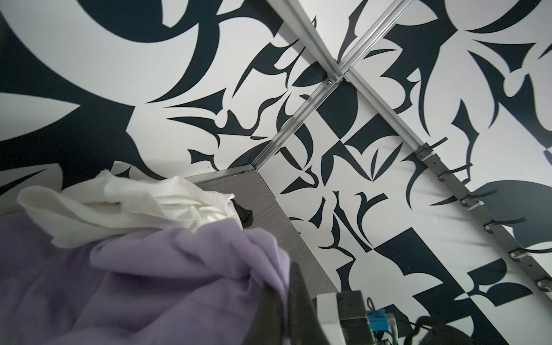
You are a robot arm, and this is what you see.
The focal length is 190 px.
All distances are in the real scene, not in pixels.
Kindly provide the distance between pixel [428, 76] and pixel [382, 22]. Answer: 19.0 centimetres
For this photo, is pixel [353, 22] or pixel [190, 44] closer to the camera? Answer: pixel [190, 44]
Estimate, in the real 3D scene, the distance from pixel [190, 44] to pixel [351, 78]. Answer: 47.6 centimetres
